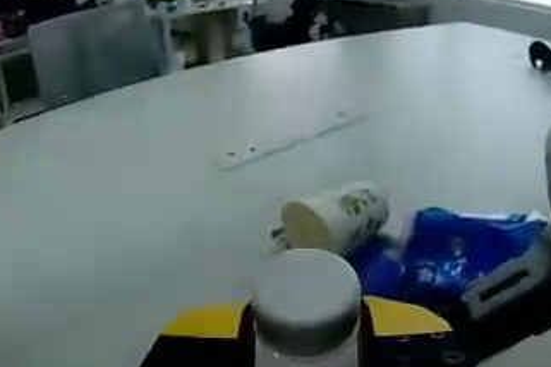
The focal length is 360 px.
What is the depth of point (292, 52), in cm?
114.8
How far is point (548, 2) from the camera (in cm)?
181.3
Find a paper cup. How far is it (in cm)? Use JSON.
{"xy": [337, 220], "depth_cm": 29.3}
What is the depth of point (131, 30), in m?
1.124
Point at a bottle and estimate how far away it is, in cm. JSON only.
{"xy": [306, 302], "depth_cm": 10.1}
